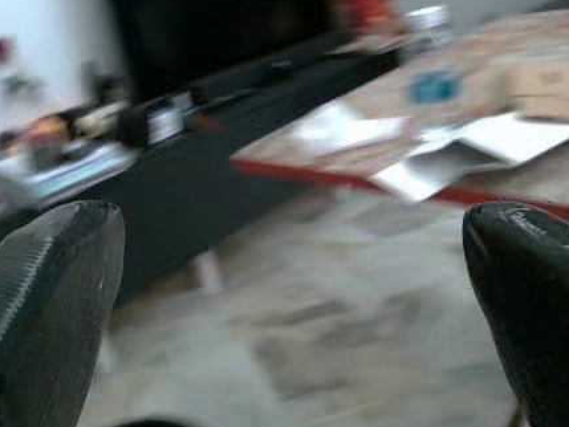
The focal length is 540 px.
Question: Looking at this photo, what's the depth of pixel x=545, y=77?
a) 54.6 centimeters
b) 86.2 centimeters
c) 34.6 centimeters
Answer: a)

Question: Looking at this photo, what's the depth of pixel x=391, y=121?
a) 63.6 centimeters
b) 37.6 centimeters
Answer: a)

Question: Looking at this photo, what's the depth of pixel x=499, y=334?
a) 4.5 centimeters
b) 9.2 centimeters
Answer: b)

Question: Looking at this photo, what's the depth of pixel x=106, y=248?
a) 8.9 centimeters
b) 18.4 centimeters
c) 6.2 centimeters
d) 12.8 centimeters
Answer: a)

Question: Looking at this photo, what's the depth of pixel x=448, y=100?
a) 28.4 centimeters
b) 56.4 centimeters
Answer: b)

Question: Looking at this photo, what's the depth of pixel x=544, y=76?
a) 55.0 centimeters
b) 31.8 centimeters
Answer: a)

